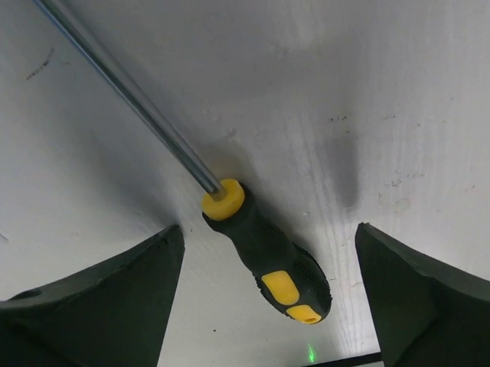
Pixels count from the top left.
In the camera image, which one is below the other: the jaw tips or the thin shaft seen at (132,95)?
In the camera image, the jaw tips are below the thin shaft seen at (132,95).
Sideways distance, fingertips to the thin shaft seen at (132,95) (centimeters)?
That's 4.1 centimeters left.
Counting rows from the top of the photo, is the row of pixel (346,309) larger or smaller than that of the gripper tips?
The row number is larger for pixel (346,309).
